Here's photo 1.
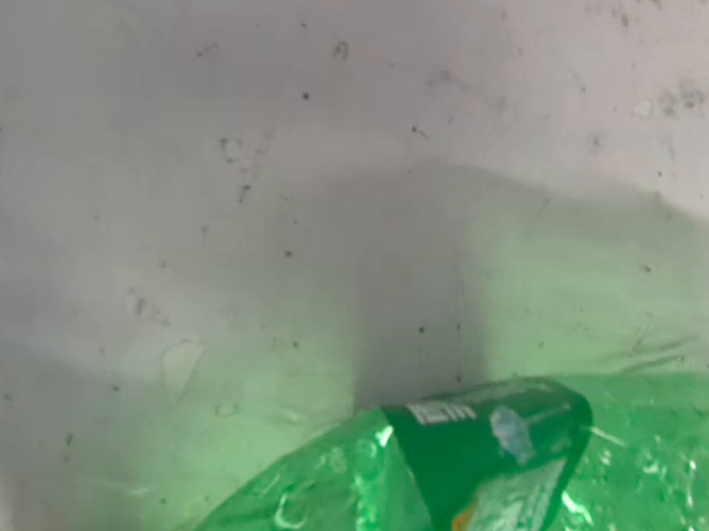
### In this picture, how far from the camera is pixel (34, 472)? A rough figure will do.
Roughly 14 centimetres from the viewpoint.

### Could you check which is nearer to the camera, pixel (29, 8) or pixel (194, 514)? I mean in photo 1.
Pixel (29, 8) is closer to the camera.

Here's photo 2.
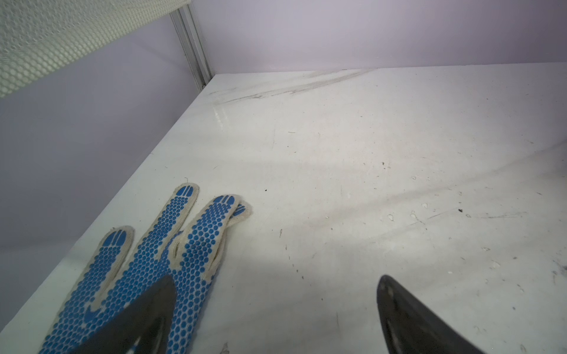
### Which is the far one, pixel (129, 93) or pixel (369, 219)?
Pixel (129, 93) is deeper.

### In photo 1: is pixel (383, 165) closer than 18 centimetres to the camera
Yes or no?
yes

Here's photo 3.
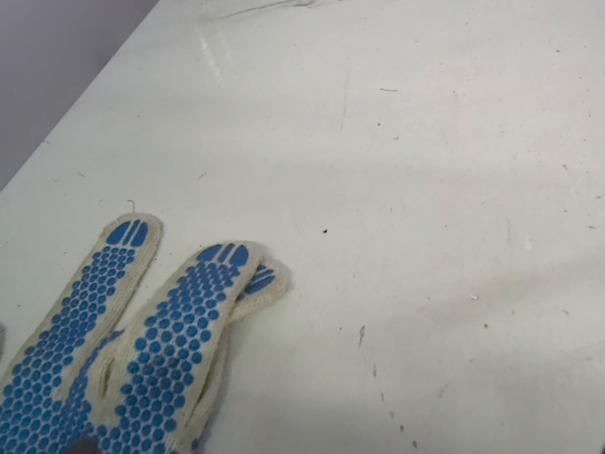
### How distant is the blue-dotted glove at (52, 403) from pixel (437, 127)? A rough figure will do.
Just about 19 centimetres.

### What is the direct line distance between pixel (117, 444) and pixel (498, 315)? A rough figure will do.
Somewhere around 13 centimetres.

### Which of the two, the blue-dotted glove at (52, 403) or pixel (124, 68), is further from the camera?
Pixel (124, 68), by depth.

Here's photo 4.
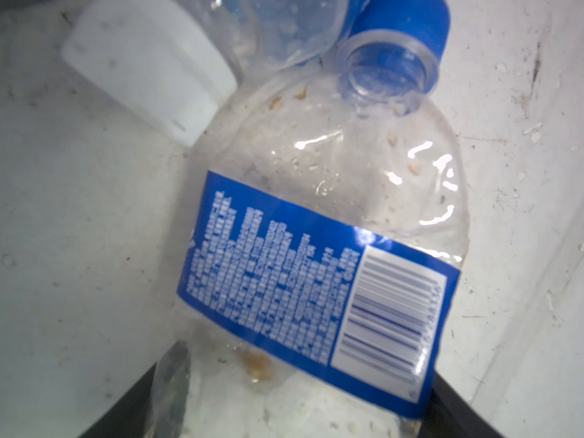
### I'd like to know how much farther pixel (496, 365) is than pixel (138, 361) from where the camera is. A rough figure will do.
That's about 3 centimetres.

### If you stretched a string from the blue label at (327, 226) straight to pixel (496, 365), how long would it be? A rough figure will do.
Just about 13 centimetres.

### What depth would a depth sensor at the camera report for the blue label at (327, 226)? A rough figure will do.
That's 7 centimetres.

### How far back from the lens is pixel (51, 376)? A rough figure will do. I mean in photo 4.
About 9 centimetres.

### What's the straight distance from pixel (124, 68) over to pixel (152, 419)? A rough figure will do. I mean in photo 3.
That's roughly 23 centimetres.

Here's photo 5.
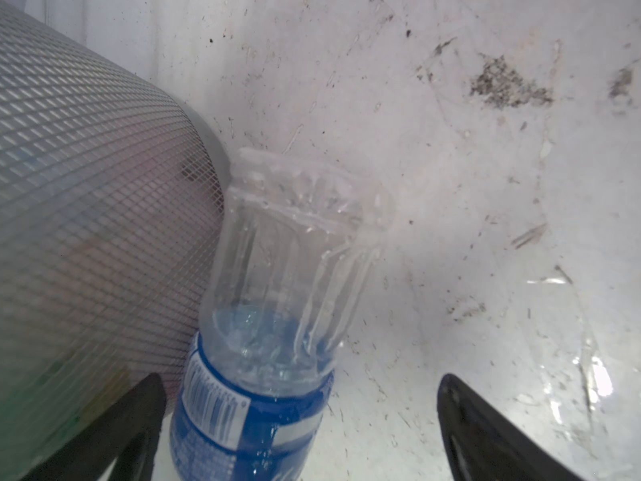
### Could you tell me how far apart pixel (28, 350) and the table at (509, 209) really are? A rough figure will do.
Around 16 centimetres.

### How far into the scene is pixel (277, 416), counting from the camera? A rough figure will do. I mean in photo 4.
Looks like 11 centimetres.

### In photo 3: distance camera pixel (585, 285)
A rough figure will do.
17 centimetres from the camera.

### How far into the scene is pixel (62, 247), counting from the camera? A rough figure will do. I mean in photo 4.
Around 9 centimetres.

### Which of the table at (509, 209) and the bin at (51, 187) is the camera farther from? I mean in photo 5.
The table, it's more distant.

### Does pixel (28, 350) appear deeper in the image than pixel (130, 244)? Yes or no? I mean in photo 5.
no

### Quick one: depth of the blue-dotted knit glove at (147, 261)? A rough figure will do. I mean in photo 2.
Estimated at 17 centimetres.

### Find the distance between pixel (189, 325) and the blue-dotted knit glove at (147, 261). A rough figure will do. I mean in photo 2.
Around 7 centimetres.

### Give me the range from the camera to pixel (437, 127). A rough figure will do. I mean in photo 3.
Maybe 23 centimetres.

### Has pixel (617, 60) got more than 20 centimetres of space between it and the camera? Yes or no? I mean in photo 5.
no

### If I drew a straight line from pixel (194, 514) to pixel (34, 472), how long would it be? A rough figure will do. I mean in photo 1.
Around 3 centimetres, point to point.

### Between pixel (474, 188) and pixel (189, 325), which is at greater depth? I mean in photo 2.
It's pixel (474, 188).

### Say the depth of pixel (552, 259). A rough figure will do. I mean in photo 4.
Pixel (552, 259) sits about 13 centimetres away.

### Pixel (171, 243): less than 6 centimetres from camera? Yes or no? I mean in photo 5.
no

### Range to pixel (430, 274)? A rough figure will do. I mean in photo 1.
Its depth is about 15 centimetres.

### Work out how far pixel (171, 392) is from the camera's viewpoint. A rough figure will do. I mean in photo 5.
About 12 centimetres from the camera.

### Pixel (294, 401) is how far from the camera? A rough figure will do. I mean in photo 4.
11 centimetres, roughly.

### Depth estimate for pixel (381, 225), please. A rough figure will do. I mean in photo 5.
Close to 13 centimetres.

